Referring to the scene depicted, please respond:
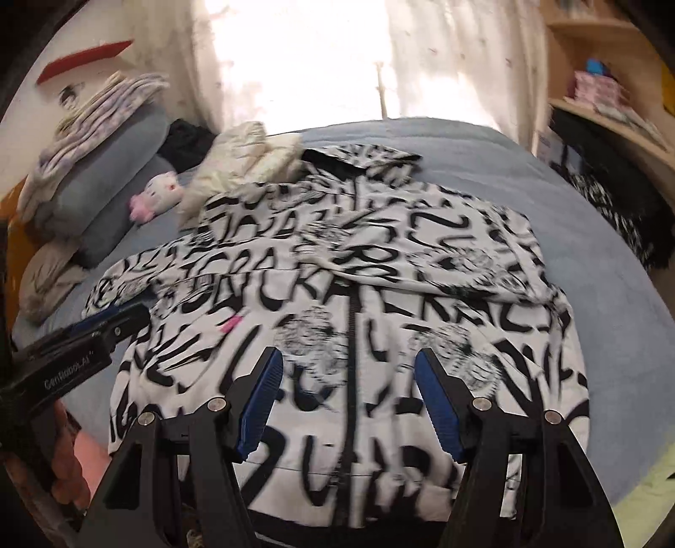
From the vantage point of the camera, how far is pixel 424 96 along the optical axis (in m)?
1.457

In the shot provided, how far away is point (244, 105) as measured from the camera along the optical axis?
5.532 feet

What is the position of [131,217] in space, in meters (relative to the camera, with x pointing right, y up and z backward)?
(-1.051, 0.346, -0.970)

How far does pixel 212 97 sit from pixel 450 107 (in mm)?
1928

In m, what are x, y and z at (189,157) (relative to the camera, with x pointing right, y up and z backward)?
(-1.116, 0.958, -1.530)

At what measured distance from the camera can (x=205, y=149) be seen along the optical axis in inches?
63.74

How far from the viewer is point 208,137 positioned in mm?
1669

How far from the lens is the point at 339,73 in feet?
4.783

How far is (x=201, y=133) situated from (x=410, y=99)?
65.30 inches

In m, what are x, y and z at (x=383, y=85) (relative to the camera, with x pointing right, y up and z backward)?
(0.330, 1.482, -1.480)

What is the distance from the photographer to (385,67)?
1.360m

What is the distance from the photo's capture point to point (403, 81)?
1419mm

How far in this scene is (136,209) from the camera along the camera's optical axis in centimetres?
96.8

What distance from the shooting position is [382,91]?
1520 millimetres
